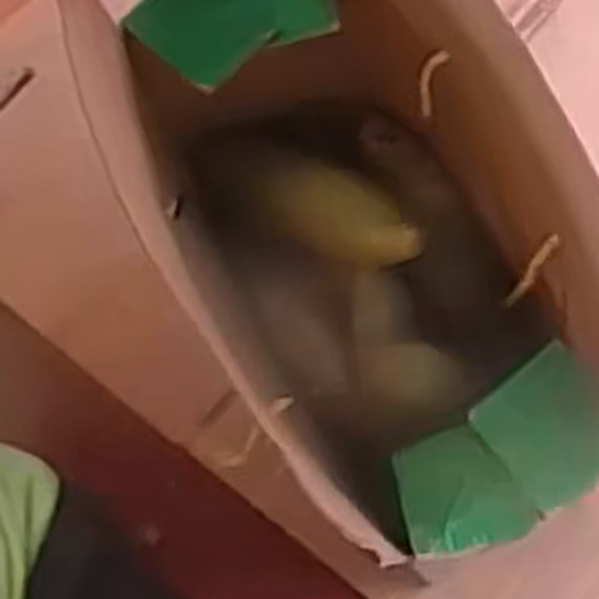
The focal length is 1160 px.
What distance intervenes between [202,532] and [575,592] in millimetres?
270

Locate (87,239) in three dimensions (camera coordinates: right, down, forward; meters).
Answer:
(-0.161, -0.047, 0.920)

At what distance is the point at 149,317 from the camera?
0.89 meters

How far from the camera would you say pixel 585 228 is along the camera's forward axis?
57.3 centimetres

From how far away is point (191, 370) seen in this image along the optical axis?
0.87 metres

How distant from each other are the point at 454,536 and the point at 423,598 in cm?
26.2

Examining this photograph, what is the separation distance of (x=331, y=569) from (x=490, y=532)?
11.23 inches

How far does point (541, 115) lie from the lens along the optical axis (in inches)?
23.46

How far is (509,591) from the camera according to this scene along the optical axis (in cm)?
81.1

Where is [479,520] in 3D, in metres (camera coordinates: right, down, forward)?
(0.090, 0.110, 0.577)

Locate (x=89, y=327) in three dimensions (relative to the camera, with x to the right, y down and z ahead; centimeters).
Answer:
(-15.7, 2.1, 91.3)

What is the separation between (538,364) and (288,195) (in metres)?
0.23

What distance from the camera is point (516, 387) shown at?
606 millimetres

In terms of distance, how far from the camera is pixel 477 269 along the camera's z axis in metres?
0.76

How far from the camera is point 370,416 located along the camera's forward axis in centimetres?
71.5

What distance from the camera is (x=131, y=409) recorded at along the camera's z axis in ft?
2.95
